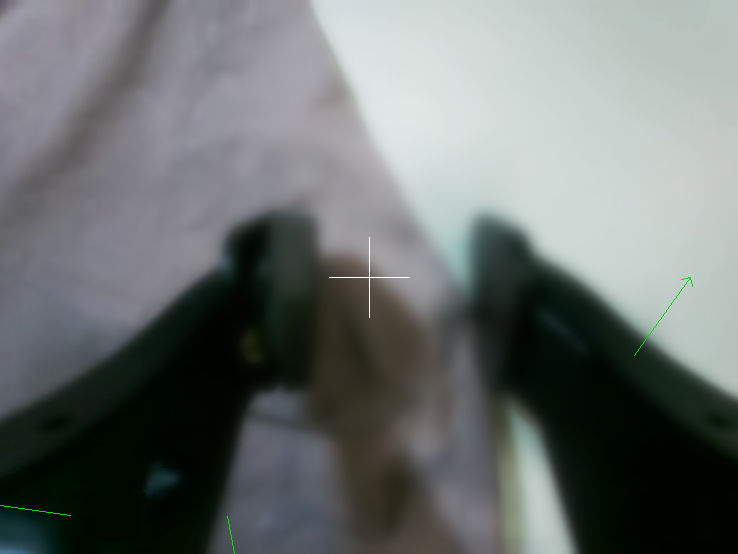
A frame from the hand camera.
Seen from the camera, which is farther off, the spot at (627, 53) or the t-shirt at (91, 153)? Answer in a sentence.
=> Of the spot at (627, 53) and the t-shirt at (91, 153), the more remote from the camera is the t-shirt at (91, 153).
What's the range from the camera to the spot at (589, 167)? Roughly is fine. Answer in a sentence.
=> The spot at (589, 167) sits 117 mm from the camera.
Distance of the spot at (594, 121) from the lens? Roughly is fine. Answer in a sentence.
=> The scene depth at the spot at (594, 121) is 118 mm.
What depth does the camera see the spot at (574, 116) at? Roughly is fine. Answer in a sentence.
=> The spot at (574, 116) is at a depth of 119 mm.
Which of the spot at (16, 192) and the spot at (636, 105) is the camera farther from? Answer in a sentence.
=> Of the spot at (16, 192) and the spot at (636, 105), the one farther from the camera is the spot at (16, 192).
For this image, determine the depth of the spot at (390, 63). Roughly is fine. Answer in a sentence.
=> The distance from the camera to the spot at (390, 63) is 134 mm.
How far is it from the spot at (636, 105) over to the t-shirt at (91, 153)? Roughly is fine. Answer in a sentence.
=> From the spot at (636, 105) to the t-shirt at (91, 153) it is 182 mm.
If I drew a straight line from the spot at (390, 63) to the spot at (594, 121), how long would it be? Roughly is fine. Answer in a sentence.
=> The spot at (390, 63) and the spot at (594, 121) are 64 mm apart.
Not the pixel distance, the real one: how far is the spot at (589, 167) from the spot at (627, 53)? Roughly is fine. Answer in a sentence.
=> A string stretched from the spot at (589, 167) to the spot at (627, 53) would measure 36 mm.
